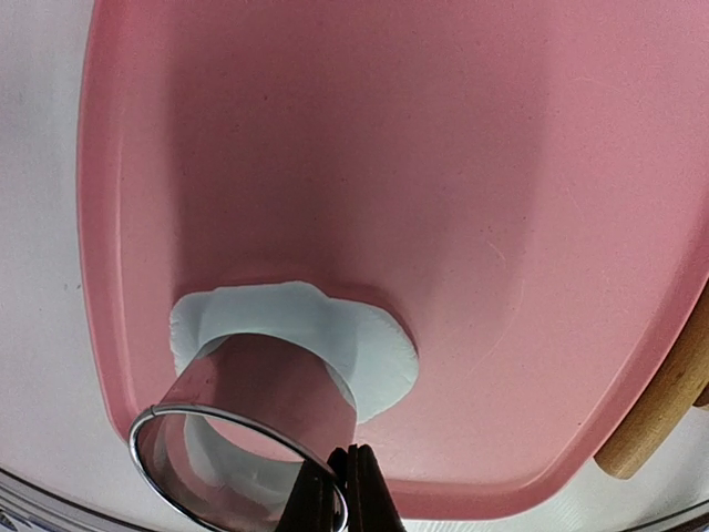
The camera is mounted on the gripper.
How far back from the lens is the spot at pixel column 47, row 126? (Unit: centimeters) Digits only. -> 10.0
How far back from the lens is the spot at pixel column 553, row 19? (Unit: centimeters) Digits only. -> 8.4
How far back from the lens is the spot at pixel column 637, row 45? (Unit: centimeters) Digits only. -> 8.3
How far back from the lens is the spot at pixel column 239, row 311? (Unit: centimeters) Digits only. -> 12.3
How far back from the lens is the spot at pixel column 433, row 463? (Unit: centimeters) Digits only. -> 15.7
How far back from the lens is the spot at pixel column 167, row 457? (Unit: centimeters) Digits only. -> 9.3
